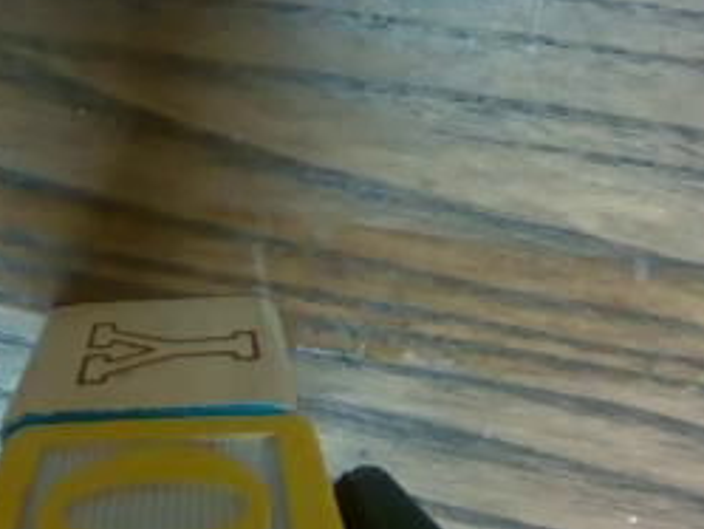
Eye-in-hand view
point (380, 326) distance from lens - 0.125 m
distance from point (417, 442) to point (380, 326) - 0.018 m
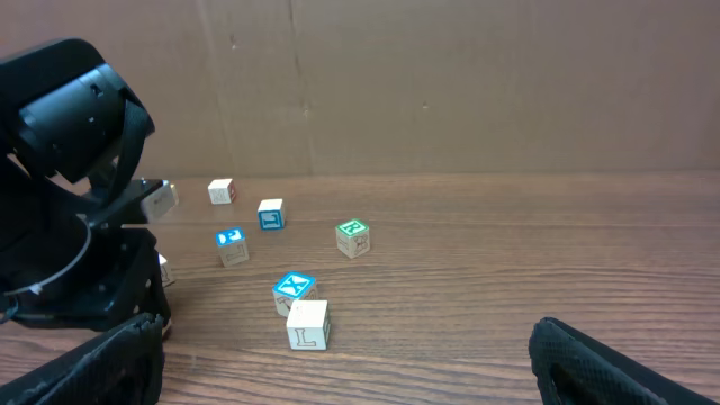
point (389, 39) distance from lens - 0.535 m
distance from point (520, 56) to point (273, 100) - 0.381 m
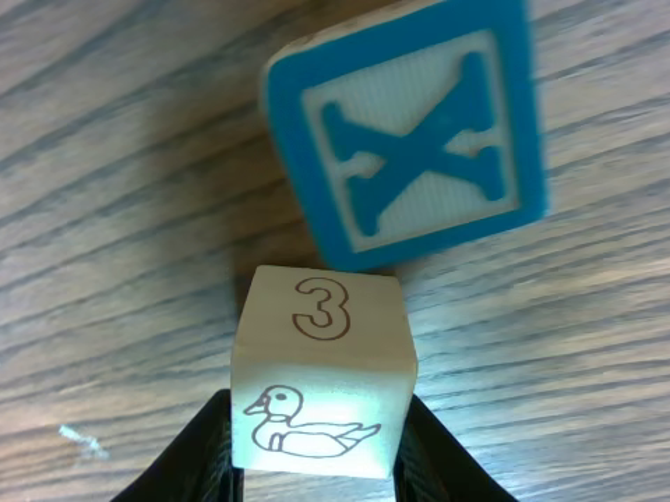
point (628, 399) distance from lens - 0.117 m
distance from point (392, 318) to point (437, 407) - 0.047 m
